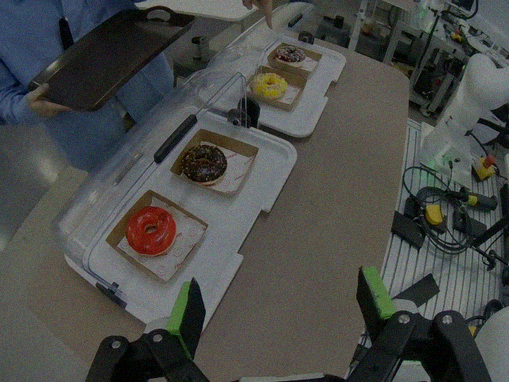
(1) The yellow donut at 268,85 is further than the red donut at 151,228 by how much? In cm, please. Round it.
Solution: 22 centimetres
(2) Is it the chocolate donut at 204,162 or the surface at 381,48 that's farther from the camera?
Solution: The surface at 381,48
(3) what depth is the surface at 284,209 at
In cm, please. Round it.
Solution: 56 centimetres
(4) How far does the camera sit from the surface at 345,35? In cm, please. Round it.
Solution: 209 centimetres
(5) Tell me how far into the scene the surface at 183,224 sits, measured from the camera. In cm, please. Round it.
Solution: 52 centimetres
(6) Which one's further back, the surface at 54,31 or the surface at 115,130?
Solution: The surface at 115,130
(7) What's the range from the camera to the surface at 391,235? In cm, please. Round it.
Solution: 71 centimetres
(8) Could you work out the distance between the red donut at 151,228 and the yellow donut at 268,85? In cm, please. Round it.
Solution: 47 centimetres
